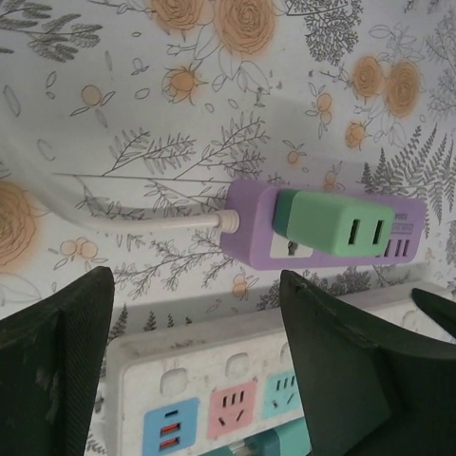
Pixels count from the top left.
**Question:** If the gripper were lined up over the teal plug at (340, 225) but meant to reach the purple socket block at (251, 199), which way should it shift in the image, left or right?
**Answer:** left

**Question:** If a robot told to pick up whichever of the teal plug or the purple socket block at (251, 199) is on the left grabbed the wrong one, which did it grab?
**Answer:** the teal plug

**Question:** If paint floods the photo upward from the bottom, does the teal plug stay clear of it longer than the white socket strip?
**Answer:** yes

